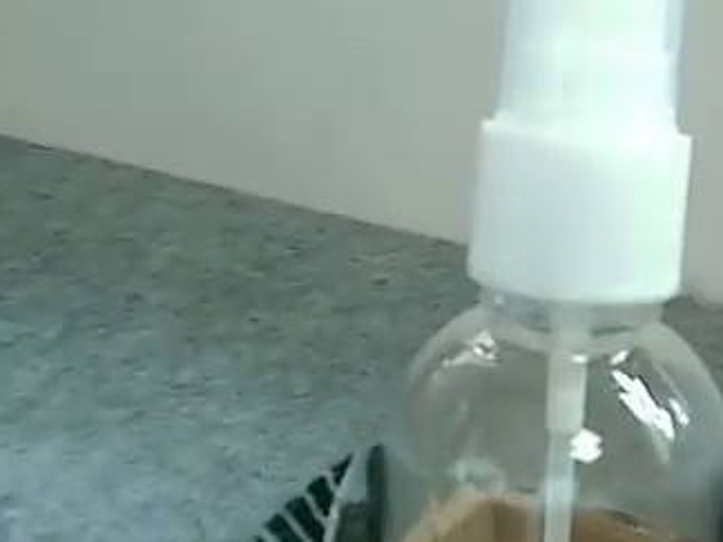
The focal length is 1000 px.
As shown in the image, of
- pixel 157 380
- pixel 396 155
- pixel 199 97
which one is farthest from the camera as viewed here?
pixel 199 97

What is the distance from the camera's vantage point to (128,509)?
0.797ft

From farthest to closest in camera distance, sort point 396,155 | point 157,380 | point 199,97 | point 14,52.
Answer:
point 14,52 → point 199,97 → point 396,155 → point 157,380

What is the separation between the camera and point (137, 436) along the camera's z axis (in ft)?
0.882

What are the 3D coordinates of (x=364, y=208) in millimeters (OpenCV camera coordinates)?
(1, -24, 394)

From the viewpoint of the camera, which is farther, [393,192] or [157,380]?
[393,192]

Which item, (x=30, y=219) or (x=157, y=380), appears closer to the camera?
(x=157, y=380)

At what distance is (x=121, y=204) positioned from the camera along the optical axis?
1.336ft

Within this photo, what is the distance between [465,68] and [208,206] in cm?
11.8

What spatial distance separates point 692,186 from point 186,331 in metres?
0.165

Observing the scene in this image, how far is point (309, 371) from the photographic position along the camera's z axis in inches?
11.45

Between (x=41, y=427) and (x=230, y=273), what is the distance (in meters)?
0.093

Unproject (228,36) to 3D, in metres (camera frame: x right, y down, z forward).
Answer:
(-0.050, -0.090, 0.401)

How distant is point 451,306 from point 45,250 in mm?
147

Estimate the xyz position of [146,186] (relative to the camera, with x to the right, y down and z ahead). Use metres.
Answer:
(-0.085, -0.034, 0.423)

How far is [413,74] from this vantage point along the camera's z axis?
358 millimetres

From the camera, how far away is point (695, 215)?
315 millimetres

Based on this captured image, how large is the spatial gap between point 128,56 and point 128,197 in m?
0.064

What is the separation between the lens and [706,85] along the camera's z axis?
0.979 ft

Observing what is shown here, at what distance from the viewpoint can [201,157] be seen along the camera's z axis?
0.433 metres

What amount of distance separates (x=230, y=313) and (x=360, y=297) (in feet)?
0.133

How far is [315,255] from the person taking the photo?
36.0 cm
